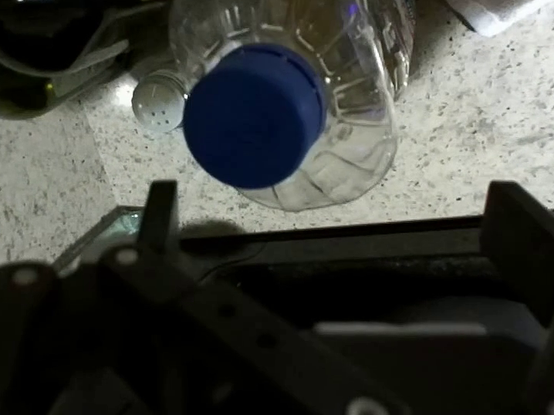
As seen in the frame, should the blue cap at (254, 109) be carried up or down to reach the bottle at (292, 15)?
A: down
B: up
B
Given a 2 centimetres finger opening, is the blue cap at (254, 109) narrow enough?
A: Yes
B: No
B
